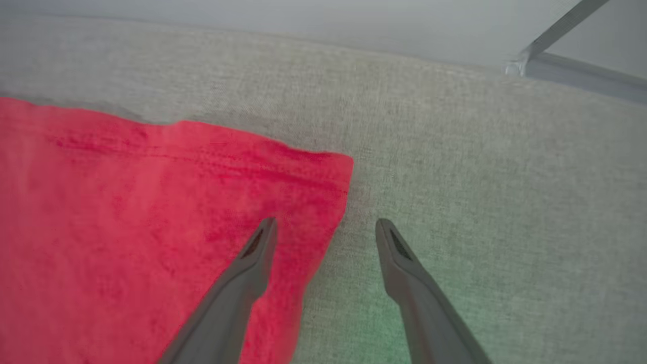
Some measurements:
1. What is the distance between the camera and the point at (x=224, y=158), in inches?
5.3 in
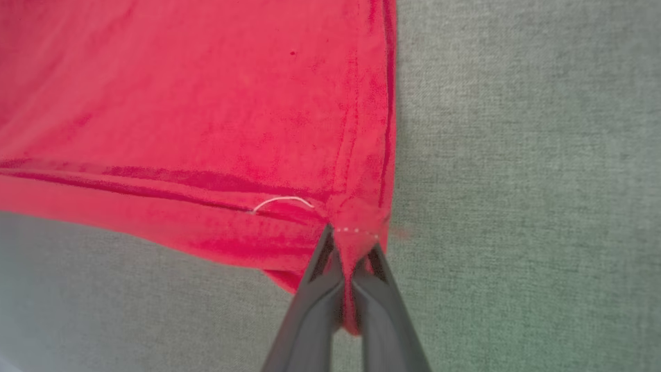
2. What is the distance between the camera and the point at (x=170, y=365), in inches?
7.7 in
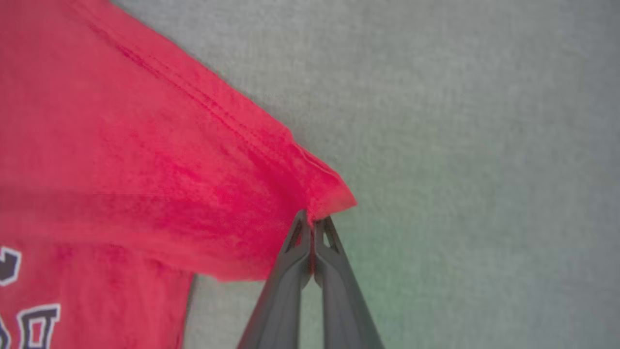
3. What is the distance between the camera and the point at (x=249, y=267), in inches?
5.0 in
